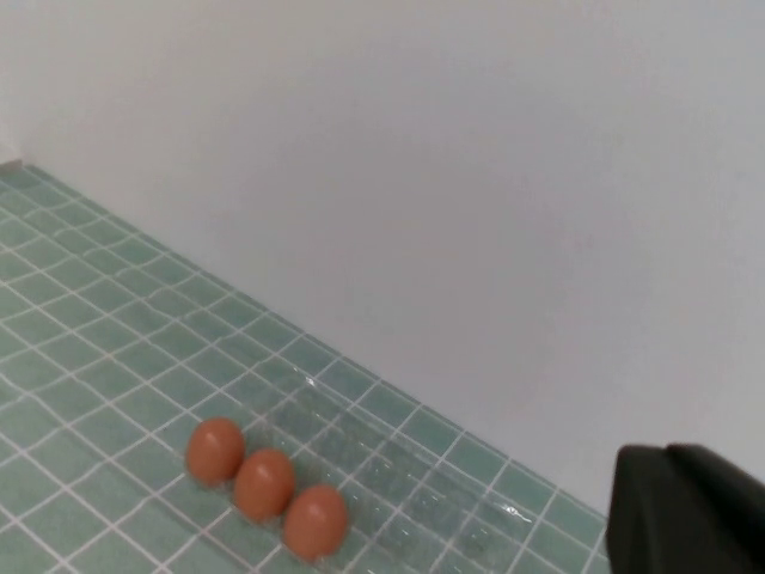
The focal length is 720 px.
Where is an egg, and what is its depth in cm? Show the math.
Pixel: (317, 514)
Edges: (290, 550), (342, 498)
Apparent size = sqrt((342 - 290)**2 + (550 - 498)**2) = 74 px
True size ~ 5.0 cm
Depth = focal length * true size / apparent size = 720 * 5.0 / 74 = 48.6 cm
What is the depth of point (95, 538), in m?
0.494
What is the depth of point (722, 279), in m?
0.501
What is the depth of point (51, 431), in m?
0.561
